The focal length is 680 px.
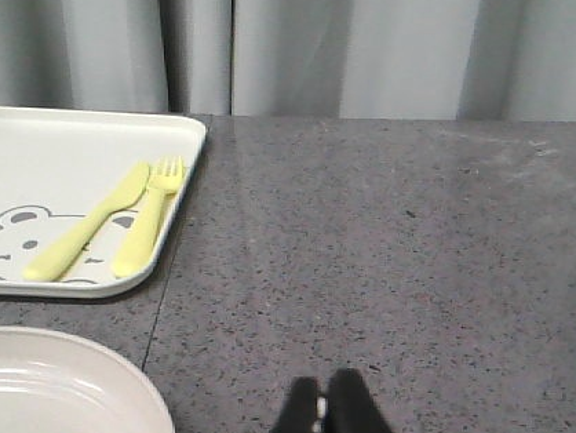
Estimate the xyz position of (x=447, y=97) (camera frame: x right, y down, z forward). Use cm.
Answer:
(16.0, -12.0, 68.1)

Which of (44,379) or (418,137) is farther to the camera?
(418,137)

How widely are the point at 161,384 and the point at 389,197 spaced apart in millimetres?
254

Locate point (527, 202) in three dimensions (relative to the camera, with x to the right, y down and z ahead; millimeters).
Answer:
(190, -12, 533)

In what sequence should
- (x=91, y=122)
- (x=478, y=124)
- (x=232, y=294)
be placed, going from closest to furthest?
(x=232, y=294) < (x=91, y=122) < (x=478, y=124)

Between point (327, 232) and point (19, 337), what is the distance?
21.9 cm

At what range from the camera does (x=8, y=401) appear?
0.337 m

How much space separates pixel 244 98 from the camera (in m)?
0.678

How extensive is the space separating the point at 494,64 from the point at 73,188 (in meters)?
0.422

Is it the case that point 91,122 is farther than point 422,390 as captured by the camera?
Yes

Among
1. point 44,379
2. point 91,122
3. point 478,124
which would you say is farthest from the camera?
point 478,124

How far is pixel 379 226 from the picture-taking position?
0.494m

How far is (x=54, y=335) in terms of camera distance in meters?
0.346

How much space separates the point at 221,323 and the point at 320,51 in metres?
0.372

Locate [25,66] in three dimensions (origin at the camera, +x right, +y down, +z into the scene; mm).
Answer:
(-253, -144, 681)

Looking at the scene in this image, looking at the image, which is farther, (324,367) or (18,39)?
(18,39)

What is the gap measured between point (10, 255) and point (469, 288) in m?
0.295

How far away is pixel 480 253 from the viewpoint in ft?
1.532

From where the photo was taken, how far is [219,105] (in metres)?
0.680

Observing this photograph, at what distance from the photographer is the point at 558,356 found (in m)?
0.373

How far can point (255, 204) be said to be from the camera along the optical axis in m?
0.518

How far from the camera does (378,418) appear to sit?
0.094 m

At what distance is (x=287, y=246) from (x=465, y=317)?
0.433ft
